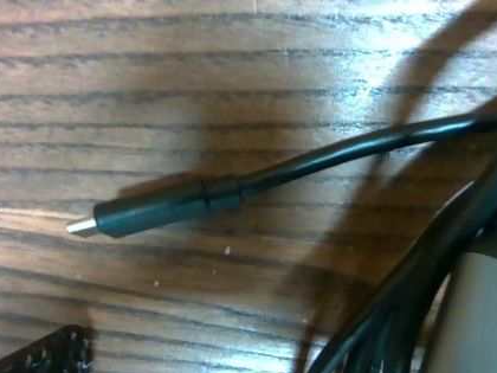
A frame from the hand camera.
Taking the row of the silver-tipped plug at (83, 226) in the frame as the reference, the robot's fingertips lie below it.
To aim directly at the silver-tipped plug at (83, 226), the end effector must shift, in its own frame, up.
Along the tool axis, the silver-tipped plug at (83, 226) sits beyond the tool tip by 0.010 m.
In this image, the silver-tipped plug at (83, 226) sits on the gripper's left.
